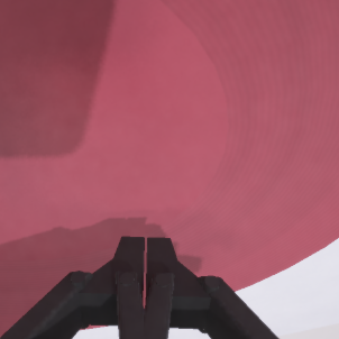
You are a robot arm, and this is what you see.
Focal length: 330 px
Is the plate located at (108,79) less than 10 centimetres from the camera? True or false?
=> True
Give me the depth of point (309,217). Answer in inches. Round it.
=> Point (309,217) sits about 5 inches away.
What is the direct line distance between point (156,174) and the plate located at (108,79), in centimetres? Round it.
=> Straight line: 5 centimetres.
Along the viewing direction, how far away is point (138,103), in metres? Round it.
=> Looks like 0.09 metres.
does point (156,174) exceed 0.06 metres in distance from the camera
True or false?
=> True
